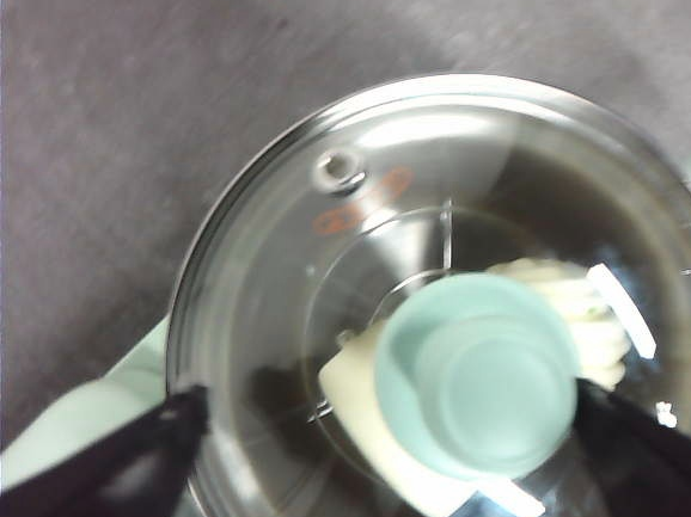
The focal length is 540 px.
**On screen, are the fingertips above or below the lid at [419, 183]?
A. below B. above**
A

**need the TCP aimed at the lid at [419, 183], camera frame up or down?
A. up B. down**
A

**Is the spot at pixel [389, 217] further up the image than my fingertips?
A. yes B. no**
A

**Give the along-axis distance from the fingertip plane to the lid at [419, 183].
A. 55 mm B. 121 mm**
A

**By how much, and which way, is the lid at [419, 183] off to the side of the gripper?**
Right by 7 mm.

